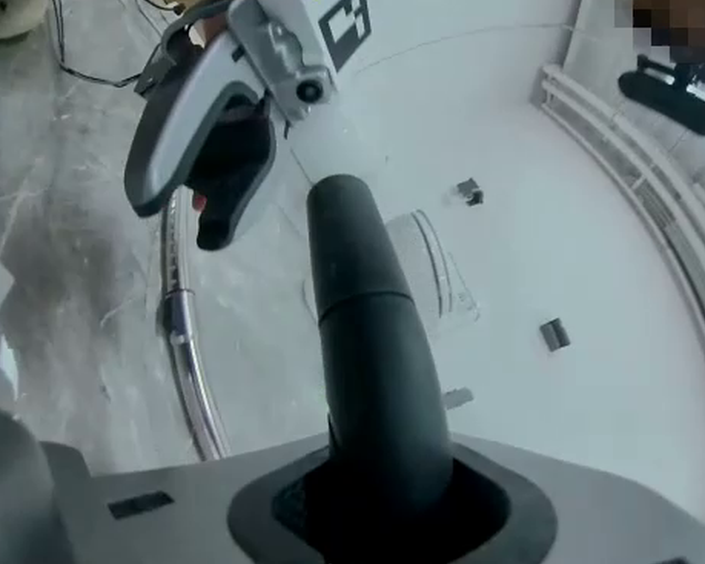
**I need the actual distance from the surface at (435,235) to the surface at (412,163), not the on-screen one.
A: 2331 millimeters
B: 1511 millimeters**
B: 1511 millimeters

**I need the actual distance from the surface at (492,409) to the surface at (532,295), not the on-screen one.
A: 1550 millimeters
B: 1066 millimeters
C: 733 millimeters**
C: 733 millimeters

**I need the actual distance from the surface at (592,251) to the surface at (203,283), not the on-screen one.
A: 3700 millimeters
B: 2043 millimeters
C: 1129 millimeters
D: 6698 millimeters**
B: 2043 millimeters

**Depth estimate for the surface at (203,283), please.
A: 206 millimeters
B: 361 millimeters**
B: 361 millimeters

**Does the surface at (479,157) appear deeper in the image than the surface at (492,409)?
A: No
B: Yes**
B: Yes

**For this image, determine the depth of the surface at (532,295).
A: 700 millimeters
B: 1154 millimeters
C: 424 millimeters**
B: 1154 millimeters

**Farther one, the surface at (592,251) or the surface at (412,163)?
A: the surface at (412,163)
B: the surface at (592,251)**
A: the surface at (412,163)

**Report the depth value at the surface at (435,235).
A: 1174 millimeters
B: 821 millimeters
C: 575 millimeters**
C: 575 millimeters

